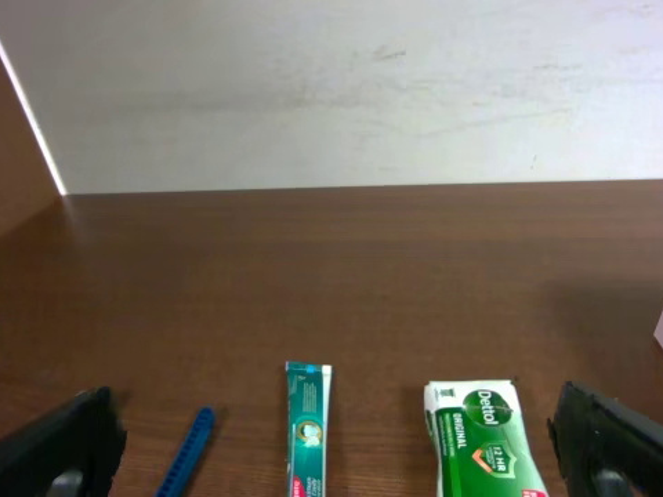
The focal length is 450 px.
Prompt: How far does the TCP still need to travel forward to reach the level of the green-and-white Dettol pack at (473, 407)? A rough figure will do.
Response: about 12 cm

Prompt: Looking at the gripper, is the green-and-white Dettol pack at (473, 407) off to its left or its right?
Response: right

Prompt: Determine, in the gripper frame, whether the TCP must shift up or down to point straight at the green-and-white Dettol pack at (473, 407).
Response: down

